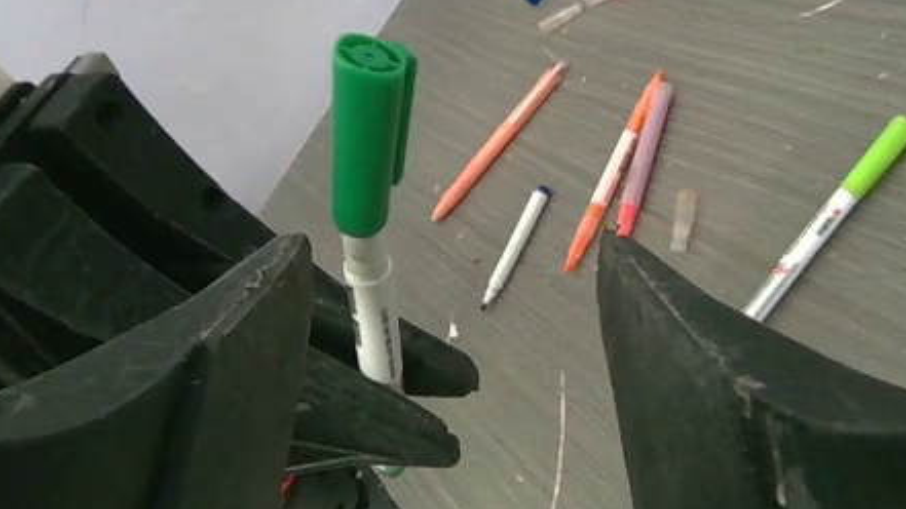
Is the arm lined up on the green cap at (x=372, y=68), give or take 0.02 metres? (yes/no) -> No.
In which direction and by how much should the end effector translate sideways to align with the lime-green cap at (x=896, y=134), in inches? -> Right 8 inches.
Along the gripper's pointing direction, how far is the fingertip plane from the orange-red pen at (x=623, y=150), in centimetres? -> 23 centimetres.
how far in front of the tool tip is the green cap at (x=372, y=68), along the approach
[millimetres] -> 7 millimetres.
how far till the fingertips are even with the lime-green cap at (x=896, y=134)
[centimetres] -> 16 centimetres.
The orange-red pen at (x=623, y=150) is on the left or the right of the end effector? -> Right.
